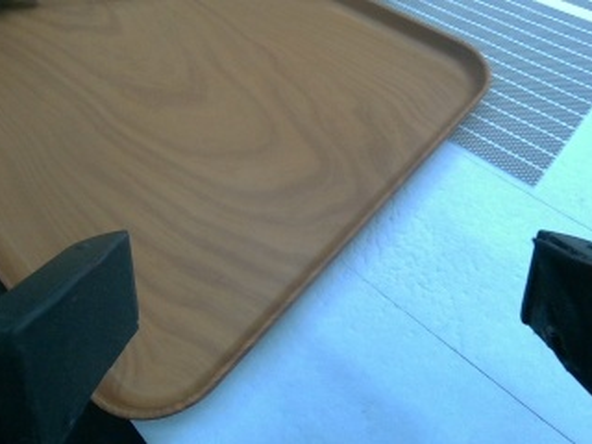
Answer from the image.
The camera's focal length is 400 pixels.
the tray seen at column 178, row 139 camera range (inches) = 8.8
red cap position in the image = No red cap in view
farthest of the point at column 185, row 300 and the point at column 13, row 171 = point at column 13, row 171
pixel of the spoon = No spoon in this image
